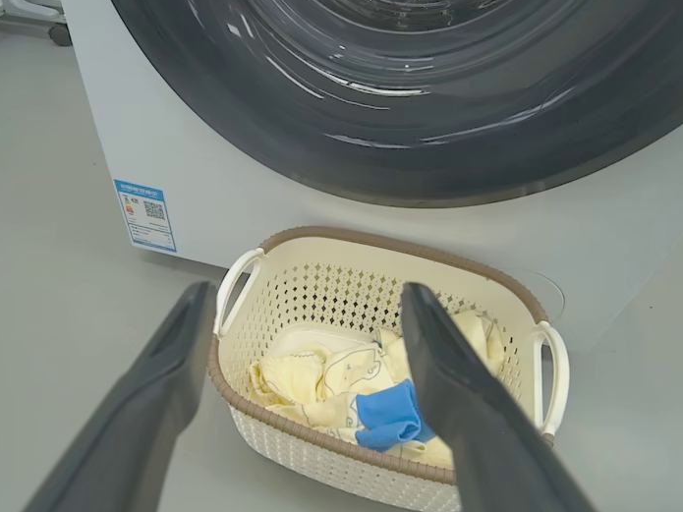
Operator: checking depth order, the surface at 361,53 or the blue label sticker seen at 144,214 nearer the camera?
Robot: The surface at 361,53
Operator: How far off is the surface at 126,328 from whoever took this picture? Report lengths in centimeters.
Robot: About 57.3 centimeters
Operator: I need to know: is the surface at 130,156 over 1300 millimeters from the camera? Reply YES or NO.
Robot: NO
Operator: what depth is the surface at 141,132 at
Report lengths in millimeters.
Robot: About 487 millimeters
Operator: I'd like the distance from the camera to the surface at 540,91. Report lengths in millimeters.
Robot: About 348 millimeters
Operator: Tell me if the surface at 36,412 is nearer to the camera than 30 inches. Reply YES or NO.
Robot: YES
